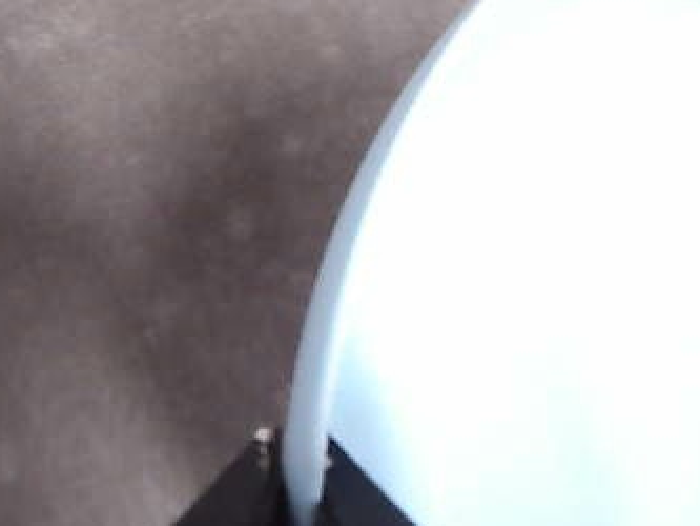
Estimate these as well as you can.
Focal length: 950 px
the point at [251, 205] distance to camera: 32.5 cm
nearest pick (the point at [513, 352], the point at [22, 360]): the point at [513, 352]
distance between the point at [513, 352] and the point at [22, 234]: 18.8 cm
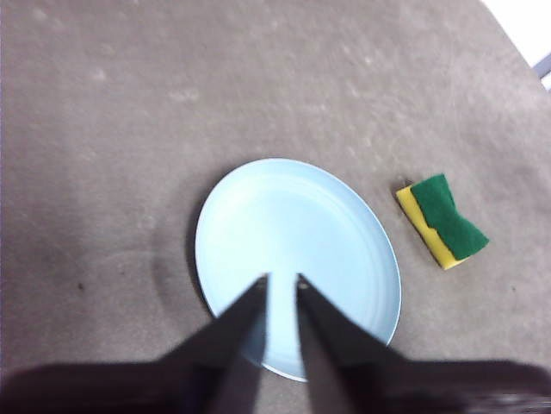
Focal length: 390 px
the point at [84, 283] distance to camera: 27.7 cm
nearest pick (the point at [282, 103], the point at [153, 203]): the point at [153, 203]
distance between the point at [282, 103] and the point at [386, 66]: 23.9 cm
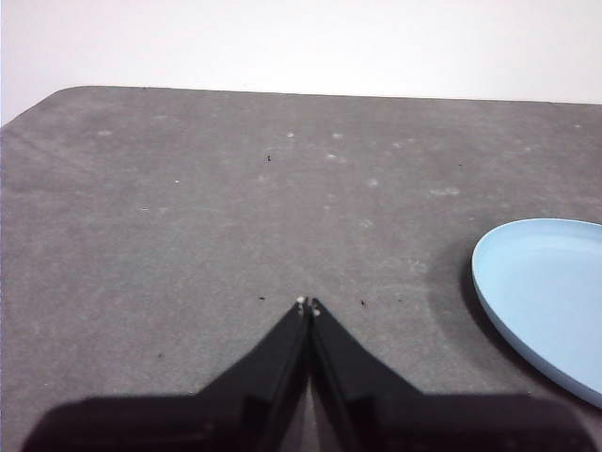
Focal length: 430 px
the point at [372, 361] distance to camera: 9.2 cm
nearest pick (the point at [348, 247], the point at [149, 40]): the point at [348, 247]
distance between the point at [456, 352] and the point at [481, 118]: 51.5 cm
